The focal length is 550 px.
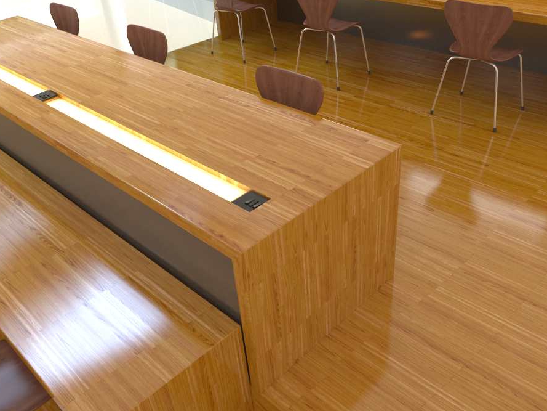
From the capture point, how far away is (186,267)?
181 cm

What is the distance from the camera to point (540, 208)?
2529mm

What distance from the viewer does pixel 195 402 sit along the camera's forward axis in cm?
165

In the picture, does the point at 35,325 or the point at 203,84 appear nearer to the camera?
the point at 35,325

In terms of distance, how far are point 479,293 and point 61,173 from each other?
5.82ft

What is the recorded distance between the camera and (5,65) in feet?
9.67

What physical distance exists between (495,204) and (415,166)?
1.58 ft

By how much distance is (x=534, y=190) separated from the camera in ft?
8.69

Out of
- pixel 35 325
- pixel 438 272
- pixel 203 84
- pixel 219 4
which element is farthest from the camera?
pixel 219 4

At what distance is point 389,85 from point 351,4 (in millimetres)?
1214

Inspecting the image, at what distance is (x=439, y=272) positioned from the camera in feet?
7.31

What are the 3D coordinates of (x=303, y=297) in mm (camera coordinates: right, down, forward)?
(96, 301, 1784)

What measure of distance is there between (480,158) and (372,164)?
1380 mm

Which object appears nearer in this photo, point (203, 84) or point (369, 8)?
point (203, 84)

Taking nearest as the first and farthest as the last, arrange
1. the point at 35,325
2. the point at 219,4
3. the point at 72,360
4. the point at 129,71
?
1. the point at 72,360
2. the point at 35,325
3. the point at 129,71
4. the point at 219,4

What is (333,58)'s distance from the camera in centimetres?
434

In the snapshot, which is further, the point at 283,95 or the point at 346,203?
the point at 283,95

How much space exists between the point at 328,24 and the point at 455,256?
6.62ft

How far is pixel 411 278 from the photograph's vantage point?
2213 mm

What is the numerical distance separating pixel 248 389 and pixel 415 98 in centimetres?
243

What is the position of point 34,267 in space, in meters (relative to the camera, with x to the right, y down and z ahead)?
(-0.87, 0.23, 1.98)

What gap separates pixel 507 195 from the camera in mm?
2633

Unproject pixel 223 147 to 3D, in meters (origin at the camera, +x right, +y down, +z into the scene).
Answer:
(-0.18, -0.21, 1.97)
